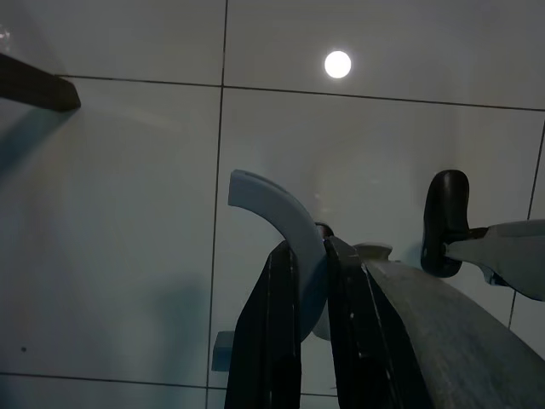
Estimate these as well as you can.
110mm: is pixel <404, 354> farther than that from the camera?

No.

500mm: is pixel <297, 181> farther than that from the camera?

Yes.

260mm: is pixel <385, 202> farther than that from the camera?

Yes.

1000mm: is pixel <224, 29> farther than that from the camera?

No.

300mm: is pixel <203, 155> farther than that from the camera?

Yes.

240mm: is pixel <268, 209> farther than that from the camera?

No.

